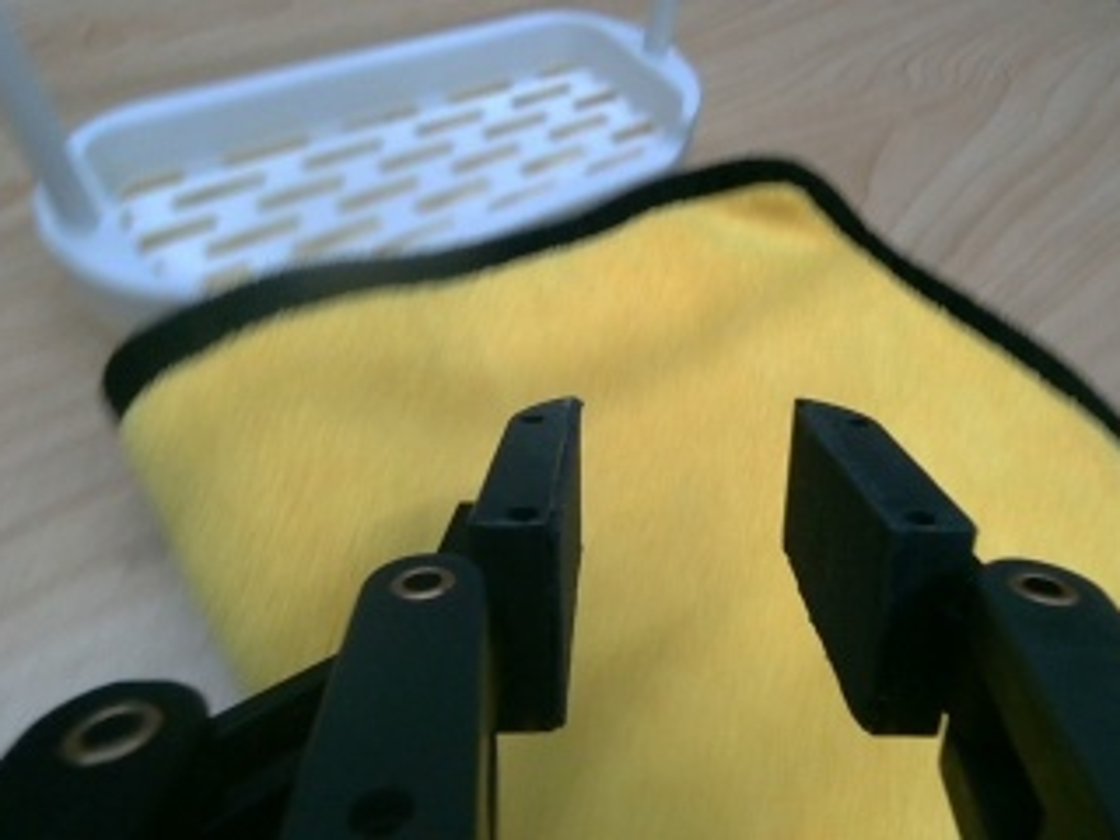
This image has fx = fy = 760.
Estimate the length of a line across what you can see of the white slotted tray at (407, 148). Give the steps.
Physical size ≈ 14.5 cm
Opposite edges: (33, 164), (677, 164)
Size in the image = 677 - 33 = 644 px
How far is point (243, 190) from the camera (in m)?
0.182
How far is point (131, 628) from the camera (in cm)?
13.3
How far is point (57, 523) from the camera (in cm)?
14.1
